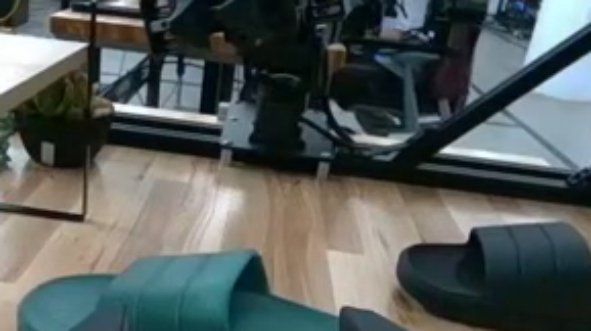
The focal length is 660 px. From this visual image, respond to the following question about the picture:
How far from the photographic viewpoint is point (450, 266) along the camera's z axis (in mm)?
525

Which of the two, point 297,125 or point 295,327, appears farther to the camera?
point 297,125

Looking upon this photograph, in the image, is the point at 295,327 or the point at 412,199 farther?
the point at 412,199

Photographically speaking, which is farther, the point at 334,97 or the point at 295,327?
the point at 334,97

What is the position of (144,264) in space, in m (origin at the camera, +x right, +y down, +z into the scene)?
(-0.092, 0.060, 0.389)

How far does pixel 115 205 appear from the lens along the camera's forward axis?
1.943ft

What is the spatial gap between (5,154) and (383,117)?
15.98 inches

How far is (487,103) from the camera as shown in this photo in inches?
29.58

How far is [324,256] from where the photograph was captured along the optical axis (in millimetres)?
562

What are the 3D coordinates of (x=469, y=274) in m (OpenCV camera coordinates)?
(0.125, 0.082, 0.510)

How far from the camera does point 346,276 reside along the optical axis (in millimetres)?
532

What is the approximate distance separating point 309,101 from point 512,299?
1.254 ft

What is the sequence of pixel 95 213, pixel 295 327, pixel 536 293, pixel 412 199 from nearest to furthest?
pixel 295 327 → pixel 536 293 → pixel 95 213 → pixel 412 199

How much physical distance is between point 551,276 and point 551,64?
324mm

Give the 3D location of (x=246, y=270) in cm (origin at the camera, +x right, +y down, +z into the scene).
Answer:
(-3.1, 6.5, 40.6)

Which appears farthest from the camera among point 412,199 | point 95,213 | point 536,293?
point 412,199

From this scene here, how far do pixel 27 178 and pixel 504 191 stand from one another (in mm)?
522

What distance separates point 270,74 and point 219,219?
0.209 m

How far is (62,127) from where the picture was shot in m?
0.635

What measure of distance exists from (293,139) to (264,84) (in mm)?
70

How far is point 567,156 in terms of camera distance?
0.852 metres

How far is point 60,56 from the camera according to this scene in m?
0.445

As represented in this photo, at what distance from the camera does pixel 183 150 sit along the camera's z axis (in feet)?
2.506
